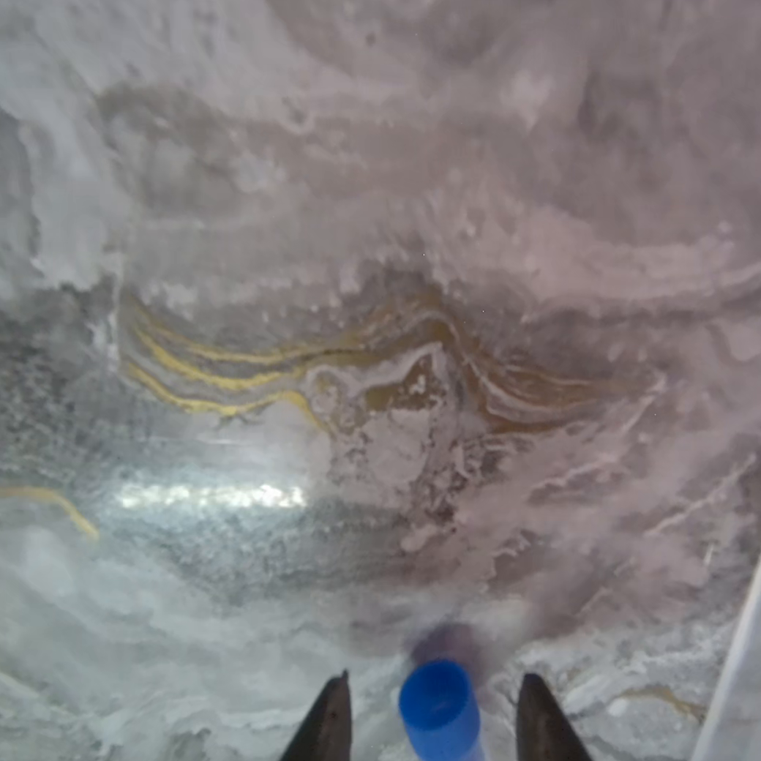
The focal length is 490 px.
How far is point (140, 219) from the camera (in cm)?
7.2
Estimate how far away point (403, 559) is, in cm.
9.6
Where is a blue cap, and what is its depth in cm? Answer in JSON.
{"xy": [439, 712], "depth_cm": 9.7}
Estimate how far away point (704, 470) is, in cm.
8.9
